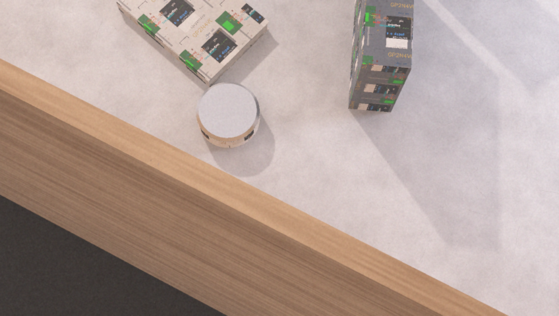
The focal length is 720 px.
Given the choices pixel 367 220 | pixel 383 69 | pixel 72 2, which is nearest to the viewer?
pixel 383 69

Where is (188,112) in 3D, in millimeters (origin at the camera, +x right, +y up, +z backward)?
(-125, 63, -990)

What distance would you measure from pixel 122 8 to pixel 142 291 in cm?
88.9

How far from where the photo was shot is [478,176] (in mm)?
971

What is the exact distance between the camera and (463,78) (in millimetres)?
1013

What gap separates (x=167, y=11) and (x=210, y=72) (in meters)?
0.112

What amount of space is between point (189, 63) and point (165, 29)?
0.203ft

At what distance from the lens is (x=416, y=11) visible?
1043 mm

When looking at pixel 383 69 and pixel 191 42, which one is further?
pixel 191 42

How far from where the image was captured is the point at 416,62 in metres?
1.019

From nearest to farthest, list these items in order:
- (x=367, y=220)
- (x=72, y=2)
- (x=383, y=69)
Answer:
(x=383, y=69), (x=367, y=220), (x=72, y=2)

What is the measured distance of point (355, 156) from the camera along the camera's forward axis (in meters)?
0.976

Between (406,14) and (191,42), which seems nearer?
(406,14)

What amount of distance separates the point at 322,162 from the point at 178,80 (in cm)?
23.2

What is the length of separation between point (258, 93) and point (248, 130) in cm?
7.5

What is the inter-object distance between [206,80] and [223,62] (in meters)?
0.034

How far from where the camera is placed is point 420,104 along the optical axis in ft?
3.281

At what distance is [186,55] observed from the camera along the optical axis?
3.251 ft

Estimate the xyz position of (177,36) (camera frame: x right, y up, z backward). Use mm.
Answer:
(-141, 169, -999)

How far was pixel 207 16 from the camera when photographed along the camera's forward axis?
3.311 feet

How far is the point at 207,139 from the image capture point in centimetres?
96.5

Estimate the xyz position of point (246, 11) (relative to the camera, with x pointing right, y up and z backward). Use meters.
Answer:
(-0.046, 0.206, -1.013)

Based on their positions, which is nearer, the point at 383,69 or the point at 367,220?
the point at 383,69
